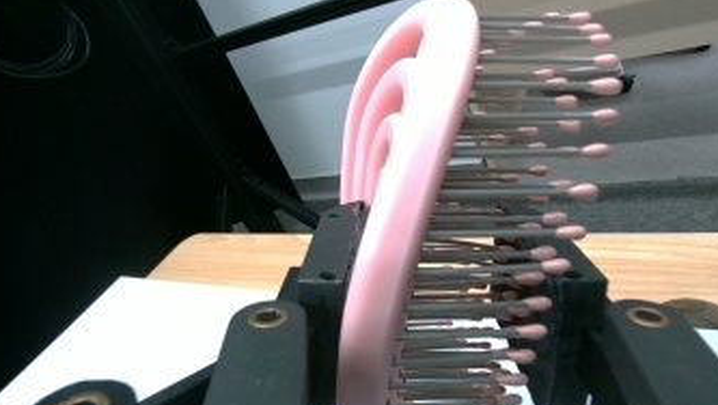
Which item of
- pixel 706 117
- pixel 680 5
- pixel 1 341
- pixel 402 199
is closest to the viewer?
pixel 402 199

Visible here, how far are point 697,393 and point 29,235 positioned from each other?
57.73 inches

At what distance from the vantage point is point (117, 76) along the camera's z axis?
1.377 meters

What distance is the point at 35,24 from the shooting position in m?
1.244

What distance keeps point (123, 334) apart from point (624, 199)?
48.63 inches

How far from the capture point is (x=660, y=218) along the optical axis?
112.8 cm

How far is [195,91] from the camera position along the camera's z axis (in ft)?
4.689

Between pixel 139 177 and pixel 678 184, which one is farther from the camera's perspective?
pixel 139 177

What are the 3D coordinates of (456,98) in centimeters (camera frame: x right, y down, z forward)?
(1.5, -1.6, 7.2)

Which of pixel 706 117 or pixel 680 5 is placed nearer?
pixel 680 5

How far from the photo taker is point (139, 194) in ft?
4.751

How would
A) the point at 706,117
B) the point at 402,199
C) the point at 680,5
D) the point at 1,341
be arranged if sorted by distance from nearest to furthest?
the point at 402,199 < the point at 680,5 < the point at 1,341 < the point at 706,117

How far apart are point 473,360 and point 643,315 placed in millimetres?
29

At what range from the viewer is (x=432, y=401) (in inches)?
3.32

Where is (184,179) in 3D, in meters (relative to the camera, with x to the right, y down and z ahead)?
(-0.558, -0.072, 1.545)

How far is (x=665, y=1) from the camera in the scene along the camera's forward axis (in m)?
1.040

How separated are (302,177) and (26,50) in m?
0.907

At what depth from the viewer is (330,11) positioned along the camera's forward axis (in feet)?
3.397

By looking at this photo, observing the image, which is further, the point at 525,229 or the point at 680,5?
the point at 680,5

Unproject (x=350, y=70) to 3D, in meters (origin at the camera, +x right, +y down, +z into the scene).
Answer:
(-0.023, -0.403, 1.441)

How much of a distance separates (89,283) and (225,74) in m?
0.701

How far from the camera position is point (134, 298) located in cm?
49.9

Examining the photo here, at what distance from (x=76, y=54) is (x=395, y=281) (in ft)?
4.923
